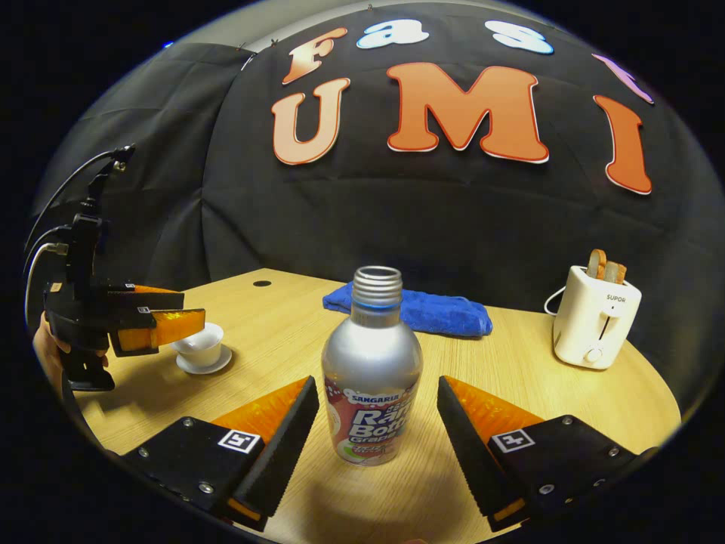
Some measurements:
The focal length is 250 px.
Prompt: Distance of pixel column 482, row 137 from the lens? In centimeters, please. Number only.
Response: 38.6

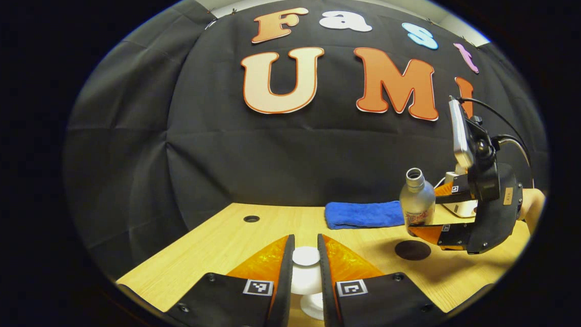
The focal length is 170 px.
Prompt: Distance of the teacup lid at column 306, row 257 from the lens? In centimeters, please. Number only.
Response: 10.1

